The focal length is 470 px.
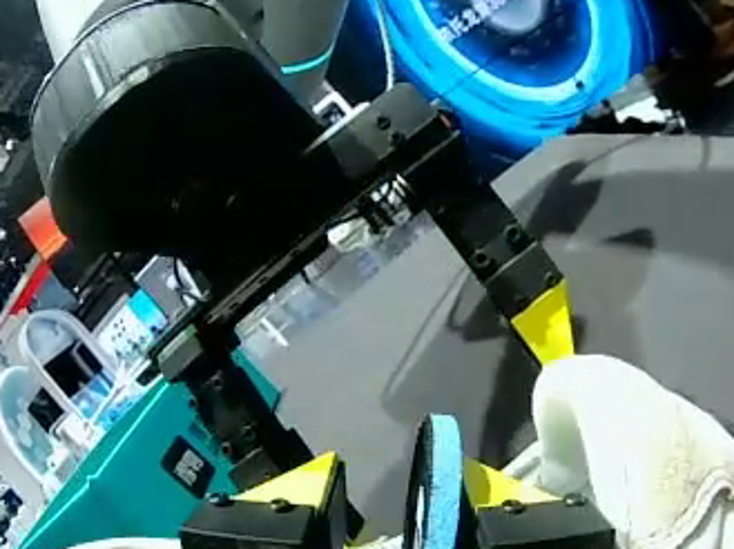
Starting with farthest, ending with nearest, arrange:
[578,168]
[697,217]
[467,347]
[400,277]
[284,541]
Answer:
[400,277] > [578,168] > [467,347] > [697,217] > [284,541]

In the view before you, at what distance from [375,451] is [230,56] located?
0.331 metres

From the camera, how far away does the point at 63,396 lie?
4.504 m

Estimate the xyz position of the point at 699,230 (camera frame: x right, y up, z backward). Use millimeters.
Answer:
(232, 32, -272)

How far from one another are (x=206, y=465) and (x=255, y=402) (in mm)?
356

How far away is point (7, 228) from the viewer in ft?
17.363

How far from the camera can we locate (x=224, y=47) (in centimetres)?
9.6

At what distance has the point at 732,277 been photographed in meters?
0.214

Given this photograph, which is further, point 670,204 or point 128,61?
point 670,204

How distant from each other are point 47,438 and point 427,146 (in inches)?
240.22

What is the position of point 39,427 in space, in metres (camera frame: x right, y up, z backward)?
(-3.957, -1.761, -4.418)

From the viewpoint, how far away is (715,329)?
19.9 centimetres

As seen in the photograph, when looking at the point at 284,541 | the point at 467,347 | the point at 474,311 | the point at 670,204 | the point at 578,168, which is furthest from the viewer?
the point at 578,168

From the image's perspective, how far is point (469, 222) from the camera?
0.460 feet

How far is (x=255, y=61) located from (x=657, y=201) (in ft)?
1.211

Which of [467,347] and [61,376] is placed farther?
[61,376]

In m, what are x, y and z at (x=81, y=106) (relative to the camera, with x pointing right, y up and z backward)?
(-0.063, 0.037, -0.085)

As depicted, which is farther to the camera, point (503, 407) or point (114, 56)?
point (503, 407)

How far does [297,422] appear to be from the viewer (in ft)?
1.803

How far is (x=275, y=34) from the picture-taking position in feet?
0.862

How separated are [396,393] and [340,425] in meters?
0.072

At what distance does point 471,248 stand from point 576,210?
37.5cm

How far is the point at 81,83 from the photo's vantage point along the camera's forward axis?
8.6 cm
